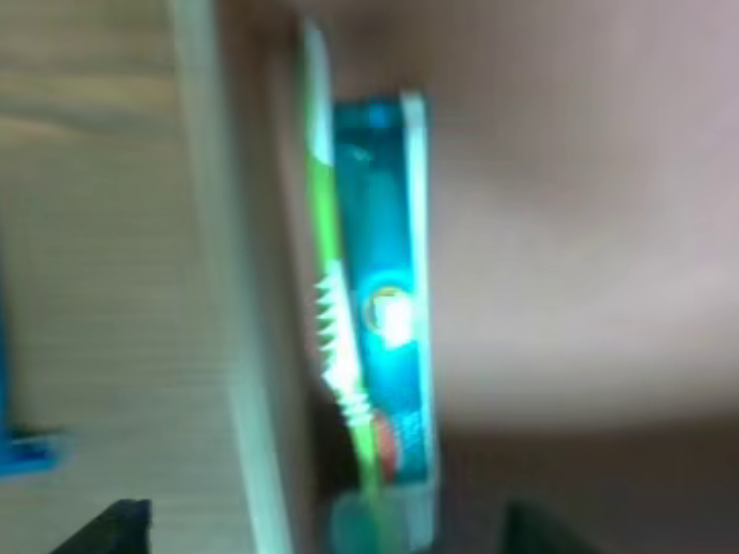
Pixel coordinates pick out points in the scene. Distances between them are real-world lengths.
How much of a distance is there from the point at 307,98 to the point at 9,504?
189mm

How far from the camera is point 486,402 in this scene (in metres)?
0.23

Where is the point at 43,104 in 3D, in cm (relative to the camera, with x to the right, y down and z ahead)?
(-11.9, -6.3, 23.2)

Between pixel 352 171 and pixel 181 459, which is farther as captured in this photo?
pixel 181 459

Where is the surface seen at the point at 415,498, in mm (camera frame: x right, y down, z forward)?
(14, 72, 214)

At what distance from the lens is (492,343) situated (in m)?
0.23

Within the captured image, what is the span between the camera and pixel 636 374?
0.23 metres

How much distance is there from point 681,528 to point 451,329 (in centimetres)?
10.4

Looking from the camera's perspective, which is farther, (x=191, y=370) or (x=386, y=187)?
(x=191, y=370)

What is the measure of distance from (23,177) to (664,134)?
0.736ft

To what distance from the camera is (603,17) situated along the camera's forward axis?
22.6 centimetres

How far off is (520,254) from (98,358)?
0.16 m

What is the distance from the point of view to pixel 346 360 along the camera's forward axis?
0.685 ft

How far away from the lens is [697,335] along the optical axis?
23.1 cm

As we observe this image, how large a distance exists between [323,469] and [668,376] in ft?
0.40

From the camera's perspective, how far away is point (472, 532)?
23.3 cm

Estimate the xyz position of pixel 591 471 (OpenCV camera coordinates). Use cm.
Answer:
(7.6, 6.7, 23.2)

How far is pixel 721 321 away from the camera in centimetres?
23.1

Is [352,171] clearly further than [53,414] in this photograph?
No

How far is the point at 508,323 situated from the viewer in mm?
230

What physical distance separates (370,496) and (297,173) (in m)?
0.11
